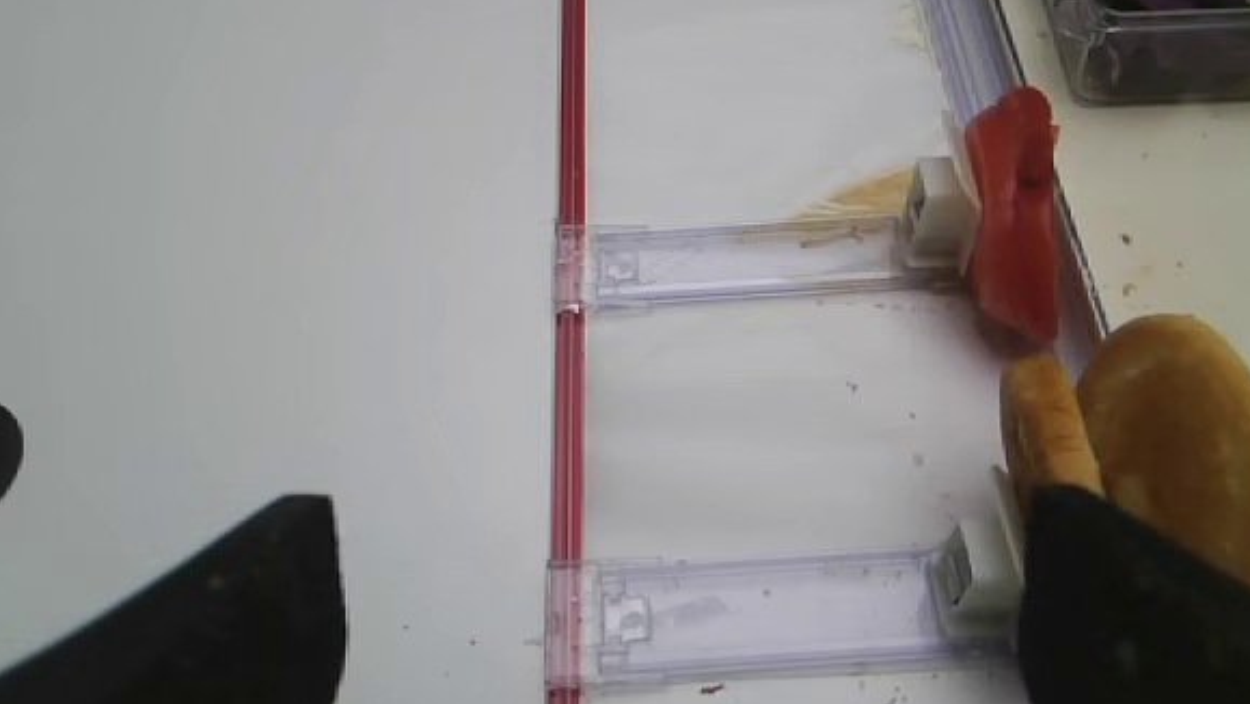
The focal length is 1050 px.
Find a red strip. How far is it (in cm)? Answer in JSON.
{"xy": [571, 337], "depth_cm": 39.1}
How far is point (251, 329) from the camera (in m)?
0.40
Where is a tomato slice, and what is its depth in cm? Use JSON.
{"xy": [1011, 141], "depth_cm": 35.4}
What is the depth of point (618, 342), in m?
0.39
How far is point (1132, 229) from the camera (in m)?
0.41
